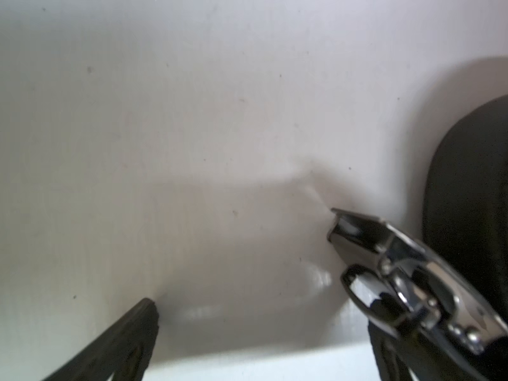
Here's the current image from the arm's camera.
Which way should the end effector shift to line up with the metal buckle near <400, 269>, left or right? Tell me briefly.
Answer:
Relative to my fingers, the metal buckle near <400, 269> is on my right.
